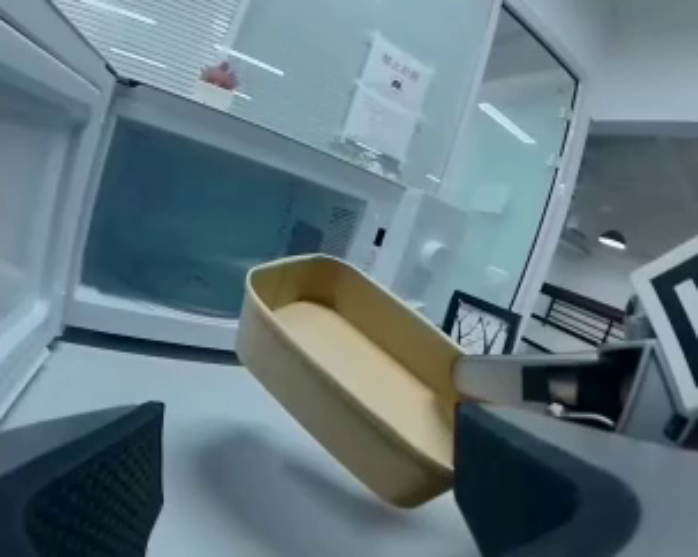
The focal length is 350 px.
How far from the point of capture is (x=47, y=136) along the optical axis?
15.9 centimetres

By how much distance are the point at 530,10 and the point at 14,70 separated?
7.691 feet

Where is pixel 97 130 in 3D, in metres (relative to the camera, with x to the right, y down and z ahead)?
(-0.197, -0.115, 0.216)

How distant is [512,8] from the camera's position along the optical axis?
4.888 ft

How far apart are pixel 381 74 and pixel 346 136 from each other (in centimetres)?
31.2

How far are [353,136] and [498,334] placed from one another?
3.479 ft

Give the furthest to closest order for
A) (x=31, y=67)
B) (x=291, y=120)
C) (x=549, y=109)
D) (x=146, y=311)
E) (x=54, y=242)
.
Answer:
(x=549, y=109)
(x=291, y=120)
(x=146, y=311)
(x=54, y=242)
(x=31, y=67)

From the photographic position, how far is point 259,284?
0.213 metres

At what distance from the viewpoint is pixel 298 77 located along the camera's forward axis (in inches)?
45.16

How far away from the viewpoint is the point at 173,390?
0.289 meters

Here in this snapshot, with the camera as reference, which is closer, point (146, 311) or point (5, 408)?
point (5, 408)

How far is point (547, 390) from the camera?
0.564 ft

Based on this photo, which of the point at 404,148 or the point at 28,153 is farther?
the point at 404,148

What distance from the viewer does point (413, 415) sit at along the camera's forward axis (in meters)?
0.223

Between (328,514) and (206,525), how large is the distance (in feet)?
0.285

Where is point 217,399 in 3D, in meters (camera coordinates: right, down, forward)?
(-0.120, 0.116, 0.306)

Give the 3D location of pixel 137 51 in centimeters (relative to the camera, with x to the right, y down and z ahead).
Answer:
(-68.3, -74.1, 86.7)

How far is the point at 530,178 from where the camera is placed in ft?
6.780

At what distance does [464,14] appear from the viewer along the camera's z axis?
138.7 cm

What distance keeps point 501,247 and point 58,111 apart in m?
2.348

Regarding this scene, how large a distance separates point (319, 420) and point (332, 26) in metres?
1.428

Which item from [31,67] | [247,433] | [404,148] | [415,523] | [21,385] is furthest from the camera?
[404,148]

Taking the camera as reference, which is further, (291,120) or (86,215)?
(291,120)
